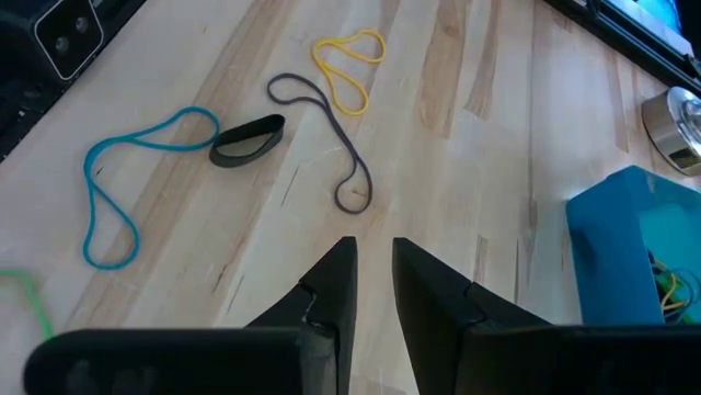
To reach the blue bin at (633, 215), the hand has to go right.
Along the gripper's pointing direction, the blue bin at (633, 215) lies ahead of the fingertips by 17.8 cm.
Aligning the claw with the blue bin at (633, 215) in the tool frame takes 23.0 cm right and 6.5 cm down.
